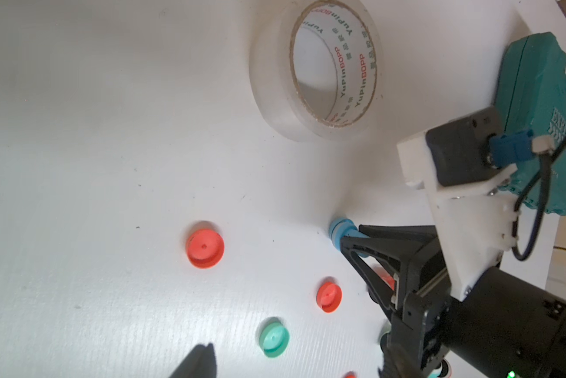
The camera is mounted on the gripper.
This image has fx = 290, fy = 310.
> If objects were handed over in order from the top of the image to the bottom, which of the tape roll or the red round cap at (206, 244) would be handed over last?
the red round cap
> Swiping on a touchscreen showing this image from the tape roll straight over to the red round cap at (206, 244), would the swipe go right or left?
left
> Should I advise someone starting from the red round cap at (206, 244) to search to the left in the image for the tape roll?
no
